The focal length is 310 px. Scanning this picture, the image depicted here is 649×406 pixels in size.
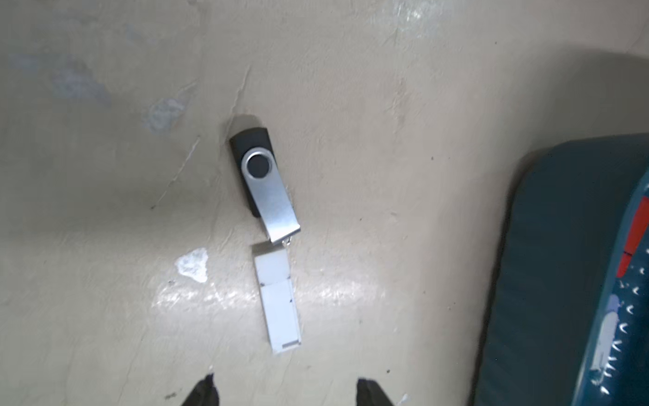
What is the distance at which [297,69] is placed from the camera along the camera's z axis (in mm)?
155

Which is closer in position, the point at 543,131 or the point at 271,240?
the point at 271,240

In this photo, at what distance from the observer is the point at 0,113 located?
0.382ft

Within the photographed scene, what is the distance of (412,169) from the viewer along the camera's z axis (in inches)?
7.29

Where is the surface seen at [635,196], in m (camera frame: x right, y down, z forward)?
(0.137, -0.002, 0.152)

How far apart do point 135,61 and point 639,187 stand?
0.227m

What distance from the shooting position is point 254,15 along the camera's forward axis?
145mm

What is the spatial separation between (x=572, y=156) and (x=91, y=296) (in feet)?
0.851

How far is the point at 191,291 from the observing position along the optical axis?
0.499ft

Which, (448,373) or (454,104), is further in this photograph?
(448,373)

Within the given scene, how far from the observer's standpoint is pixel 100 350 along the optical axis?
14.1 cm

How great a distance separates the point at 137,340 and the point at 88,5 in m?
0.143

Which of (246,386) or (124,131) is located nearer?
(124,131)

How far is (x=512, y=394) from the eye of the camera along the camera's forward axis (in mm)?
194

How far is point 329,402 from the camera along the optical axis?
0.190 metres

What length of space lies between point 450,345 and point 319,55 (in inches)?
7.51

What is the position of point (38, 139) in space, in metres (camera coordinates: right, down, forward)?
(-0.122, -0.025, 0.122)

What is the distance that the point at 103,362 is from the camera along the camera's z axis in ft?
0.466

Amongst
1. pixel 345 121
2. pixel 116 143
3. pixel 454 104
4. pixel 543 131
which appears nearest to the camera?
pixel 116 143

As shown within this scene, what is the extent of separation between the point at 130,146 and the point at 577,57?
260 millimetres

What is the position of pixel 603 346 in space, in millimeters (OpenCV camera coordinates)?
(222, 109, 267)

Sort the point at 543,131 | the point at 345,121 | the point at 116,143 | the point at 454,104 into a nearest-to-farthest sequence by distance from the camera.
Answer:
the point at 116,143, the point at 345,121, the point at 454,104, the point at 543,131

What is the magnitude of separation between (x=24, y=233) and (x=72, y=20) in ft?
0.287
